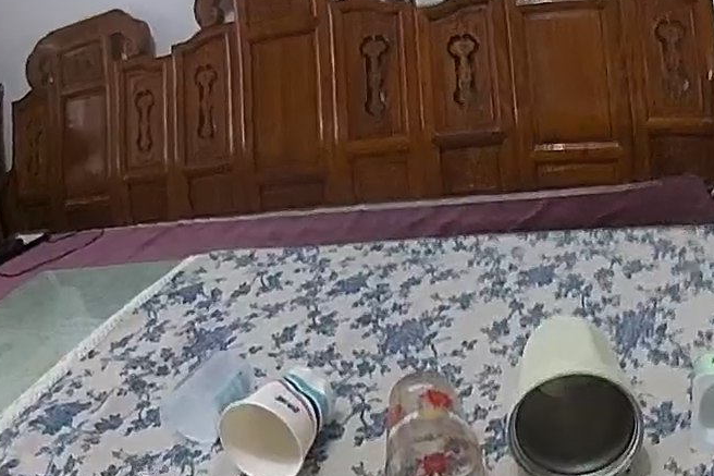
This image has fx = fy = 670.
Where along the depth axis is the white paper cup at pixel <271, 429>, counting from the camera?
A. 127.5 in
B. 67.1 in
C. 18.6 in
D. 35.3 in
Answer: C. 18.6 in
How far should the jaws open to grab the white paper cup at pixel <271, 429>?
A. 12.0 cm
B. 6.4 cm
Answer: B. 6.4 cm
